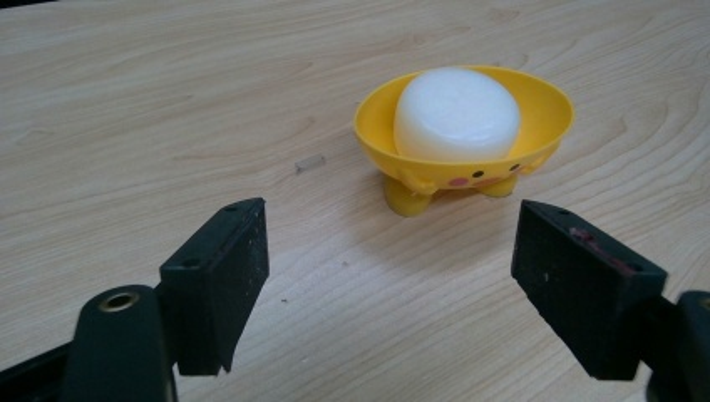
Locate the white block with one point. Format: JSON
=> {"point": [456, 114]}
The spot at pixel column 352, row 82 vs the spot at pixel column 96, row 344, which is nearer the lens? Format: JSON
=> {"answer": "spot at pixel column 96, row 344"}
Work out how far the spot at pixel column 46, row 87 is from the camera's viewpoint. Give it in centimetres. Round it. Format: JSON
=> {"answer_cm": 27}
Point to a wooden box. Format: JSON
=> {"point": null}
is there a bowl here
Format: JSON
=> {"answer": true}
